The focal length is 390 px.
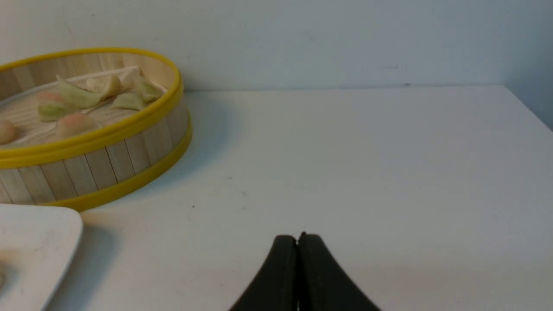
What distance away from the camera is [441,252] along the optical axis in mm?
315

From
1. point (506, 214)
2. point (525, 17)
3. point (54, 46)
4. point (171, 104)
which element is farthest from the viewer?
point (54, 46)

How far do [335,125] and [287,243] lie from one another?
0.388 m

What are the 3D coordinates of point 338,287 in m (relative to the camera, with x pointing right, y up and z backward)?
(0.011, -0.027, -0.084)

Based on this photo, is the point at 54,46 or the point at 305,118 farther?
the point at 54,46

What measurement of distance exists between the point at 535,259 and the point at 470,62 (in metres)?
0.324

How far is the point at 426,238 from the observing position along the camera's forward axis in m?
0.328

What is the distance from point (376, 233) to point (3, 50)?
1.872ft

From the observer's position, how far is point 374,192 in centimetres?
37.8

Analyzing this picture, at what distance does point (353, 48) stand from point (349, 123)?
118mm

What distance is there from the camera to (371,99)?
53.7 centimetres

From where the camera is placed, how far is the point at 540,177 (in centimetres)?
38.6

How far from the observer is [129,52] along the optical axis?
52.5 centimetres

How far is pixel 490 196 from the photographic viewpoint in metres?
0.366

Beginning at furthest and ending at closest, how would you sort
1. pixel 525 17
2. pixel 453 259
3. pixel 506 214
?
pixel 525 17, pixel 506 214, pixel 453 259

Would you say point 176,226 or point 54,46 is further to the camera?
point 54,46

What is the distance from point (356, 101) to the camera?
1.759 ft

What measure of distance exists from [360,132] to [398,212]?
141mm

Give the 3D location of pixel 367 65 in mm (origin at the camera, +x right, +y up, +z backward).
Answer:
(116, 137, -549)

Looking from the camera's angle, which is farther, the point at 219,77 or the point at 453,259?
the point at 219,77

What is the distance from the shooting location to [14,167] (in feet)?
1.083

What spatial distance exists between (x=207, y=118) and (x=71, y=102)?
0.162 m

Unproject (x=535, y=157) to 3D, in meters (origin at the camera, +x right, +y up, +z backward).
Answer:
(0.262, 0.005, -0.412)
